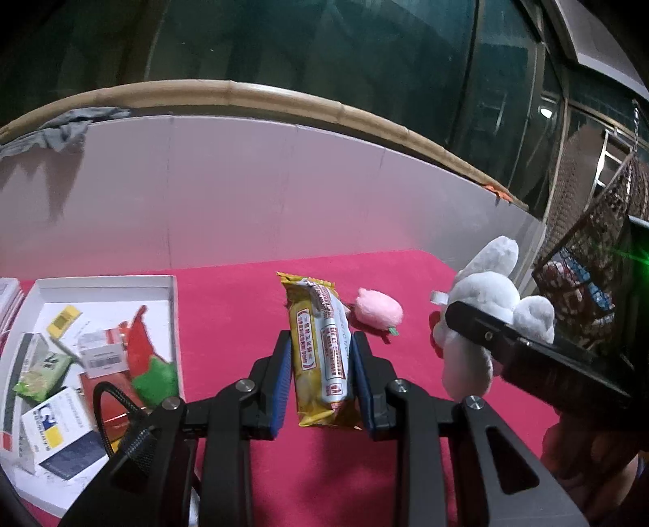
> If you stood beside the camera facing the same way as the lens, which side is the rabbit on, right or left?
right
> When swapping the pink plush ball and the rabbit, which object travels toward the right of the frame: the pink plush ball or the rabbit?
the pink plush ball
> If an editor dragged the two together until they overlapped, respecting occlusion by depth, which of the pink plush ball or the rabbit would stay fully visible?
the rabbit
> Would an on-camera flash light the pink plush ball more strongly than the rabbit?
no
